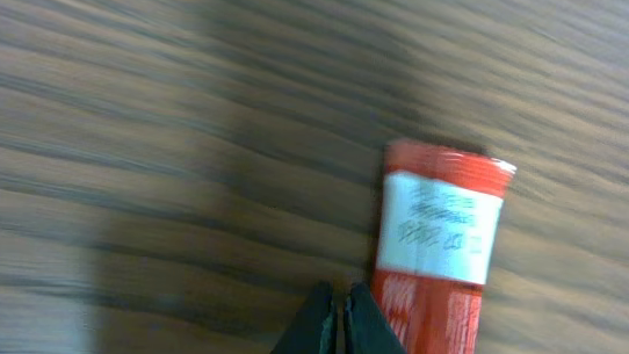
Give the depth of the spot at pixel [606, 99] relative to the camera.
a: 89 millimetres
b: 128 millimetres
b

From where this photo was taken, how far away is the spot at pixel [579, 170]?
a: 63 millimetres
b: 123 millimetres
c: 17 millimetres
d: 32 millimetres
b

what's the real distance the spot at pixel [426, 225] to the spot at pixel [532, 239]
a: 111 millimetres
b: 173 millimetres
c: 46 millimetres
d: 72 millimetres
c

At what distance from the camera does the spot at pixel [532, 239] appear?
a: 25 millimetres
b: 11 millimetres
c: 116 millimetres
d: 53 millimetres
c

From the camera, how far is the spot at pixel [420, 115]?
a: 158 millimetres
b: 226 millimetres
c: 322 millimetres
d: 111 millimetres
d

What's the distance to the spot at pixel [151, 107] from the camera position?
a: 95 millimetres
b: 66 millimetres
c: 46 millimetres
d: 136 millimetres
a

